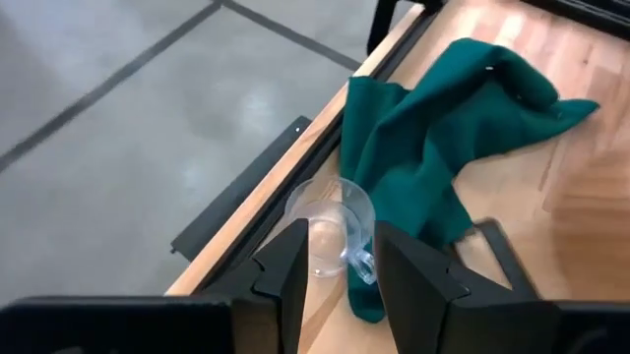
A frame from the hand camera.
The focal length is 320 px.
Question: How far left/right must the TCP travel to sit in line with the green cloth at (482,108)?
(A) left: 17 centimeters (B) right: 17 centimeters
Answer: B

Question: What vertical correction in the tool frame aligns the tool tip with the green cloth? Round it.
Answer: up: 1 centimeter

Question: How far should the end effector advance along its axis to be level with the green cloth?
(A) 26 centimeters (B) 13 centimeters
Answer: A

